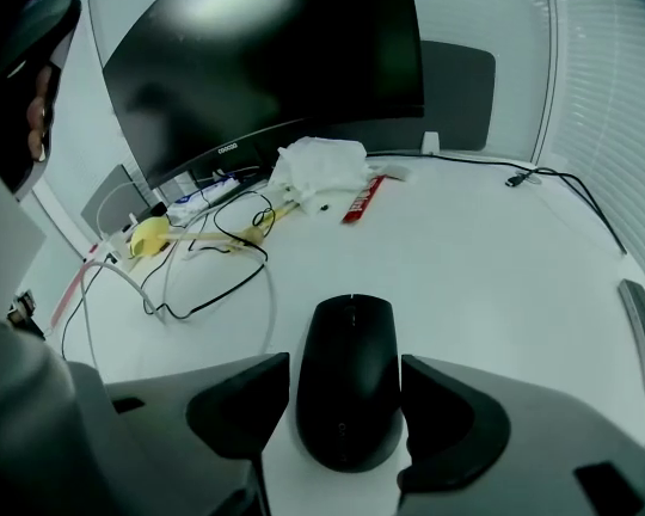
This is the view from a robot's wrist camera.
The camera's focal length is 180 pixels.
What's the camera depth reading for the black computer mouse at (349, 356)? No need to be exact.
4 inches

Calculate the distance from the white table at (492, 251) to the black computer mouse at (349, 356). No need to be exact.
7 inches

If I'm looking through this camera, how far away is the white table at (492, 251)? No need to be exact.
6 inches

From the camera, how far is the point at (474, 306)? No need to be exact.
5 inches

What's the distance from my viewpoint to the point at (318, 232)? No need to be exact.
9 inches

